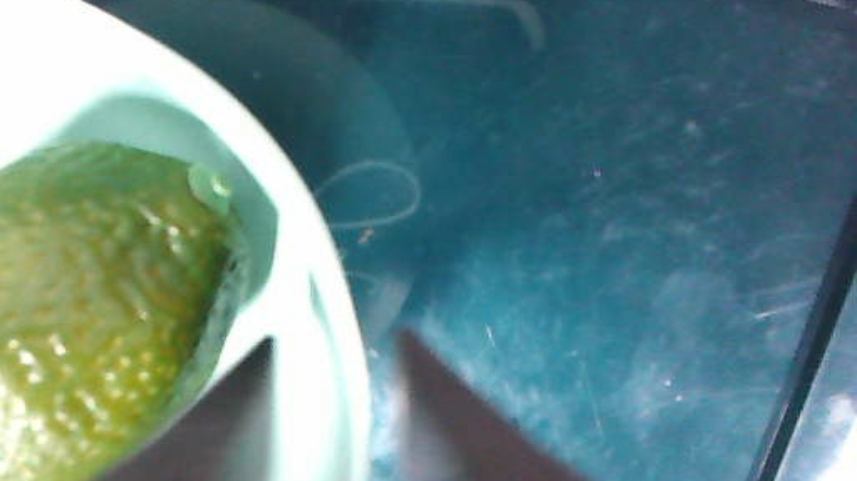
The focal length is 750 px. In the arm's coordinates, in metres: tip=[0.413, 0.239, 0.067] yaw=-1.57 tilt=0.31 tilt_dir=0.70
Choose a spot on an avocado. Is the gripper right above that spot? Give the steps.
Avocado: pixel (19, 346)
Spot straight below the gripper: (339, 355)
Error right in the picture: about -0.037 m
Error up in the picture: about 0.009 m
Picture right, in the arm's axes = (cos(yaw), sin(yaw)) = (cos(-1.57), sin(-1.57)) = (0.001, -1.000)
Picture up, in the arm's axes = (-sin(yaw), cos(yaw)) = (1.000, 0.001)
Move = error right * picture right + error up * picture up = -0.037 * (0.001, -1.000) + 0.009 * (1.000, 0.001) = (0.009, 0.037) m
Goal = tip + move = (0.413, 0.239) + (0.009, 0.037) = (0.422, 0.276) m
Length of the move = sqrt(0.009^2 + 0.037^2) = 0.038 m
Lined up (within 0.02 m)? 0.038 >= 0.02, so no
